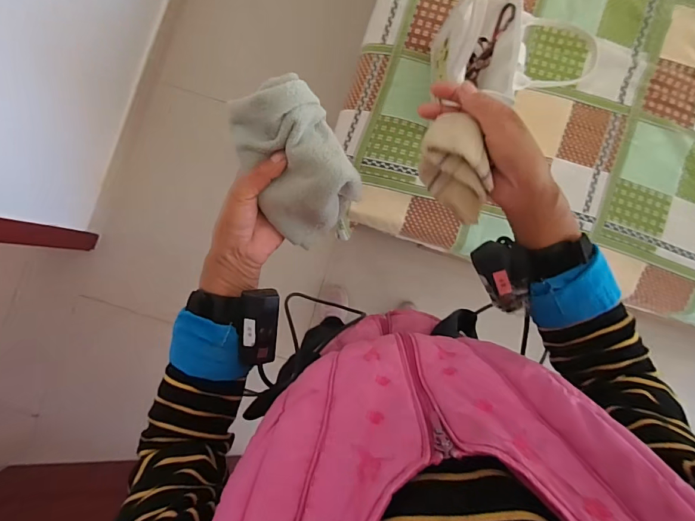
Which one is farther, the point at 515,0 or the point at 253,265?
the point at 515,0

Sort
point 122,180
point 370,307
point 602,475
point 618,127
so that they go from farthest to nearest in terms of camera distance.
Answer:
point 370,307 → point 122,180 → point 618,127 → point 602,475

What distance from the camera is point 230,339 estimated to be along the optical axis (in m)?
0.374

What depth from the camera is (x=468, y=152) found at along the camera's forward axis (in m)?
0.360

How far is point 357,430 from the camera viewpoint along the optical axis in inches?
10.09

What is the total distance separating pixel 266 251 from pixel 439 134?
0.195 m

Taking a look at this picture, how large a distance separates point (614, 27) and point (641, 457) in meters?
1.104

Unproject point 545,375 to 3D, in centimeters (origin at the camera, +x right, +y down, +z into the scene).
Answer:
(14.1, 8.1, 29.0)

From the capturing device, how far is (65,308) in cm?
139.3

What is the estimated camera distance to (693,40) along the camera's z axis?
0.948m

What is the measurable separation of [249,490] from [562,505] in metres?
0.160

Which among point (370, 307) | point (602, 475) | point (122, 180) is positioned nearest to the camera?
point (602, 475)

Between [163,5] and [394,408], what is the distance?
64.04 inches

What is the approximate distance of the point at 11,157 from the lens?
1.345 m

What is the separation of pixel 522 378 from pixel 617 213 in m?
0.841

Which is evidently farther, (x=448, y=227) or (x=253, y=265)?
(x=448, y=227)

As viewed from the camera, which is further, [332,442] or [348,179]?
[348,179]

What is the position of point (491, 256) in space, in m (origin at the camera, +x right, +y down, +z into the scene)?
(0.139, -0.004, 0.395)

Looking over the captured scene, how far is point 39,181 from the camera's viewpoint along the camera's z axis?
138.2cm

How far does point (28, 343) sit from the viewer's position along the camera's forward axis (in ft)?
4.592

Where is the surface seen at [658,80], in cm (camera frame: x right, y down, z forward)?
(72.7, -42.0, 95.4)

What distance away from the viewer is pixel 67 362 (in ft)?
4.733

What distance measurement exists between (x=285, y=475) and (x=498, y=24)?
0.890 m
